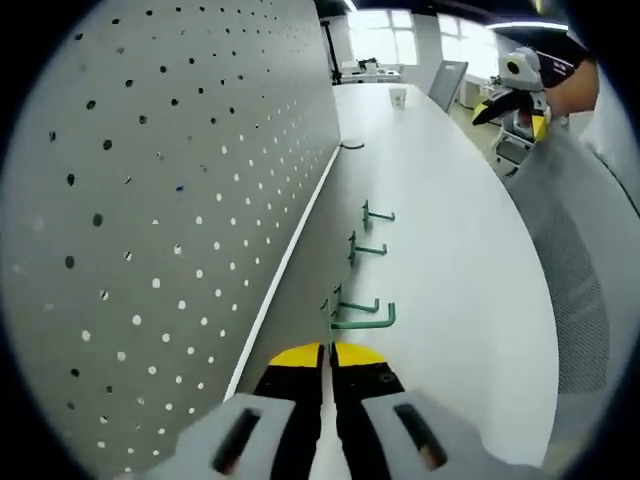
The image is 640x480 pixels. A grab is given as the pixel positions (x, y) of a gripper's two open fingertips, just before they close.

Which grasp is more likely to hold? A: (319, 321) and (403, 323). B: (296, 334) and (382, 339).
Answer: A

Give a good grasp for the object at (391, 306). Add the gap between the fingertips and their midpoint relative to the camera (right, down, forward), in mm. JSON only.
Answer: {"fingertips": [[360, 310], [363, 341]], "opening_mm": 32, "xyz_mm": [37, 76, 186]}

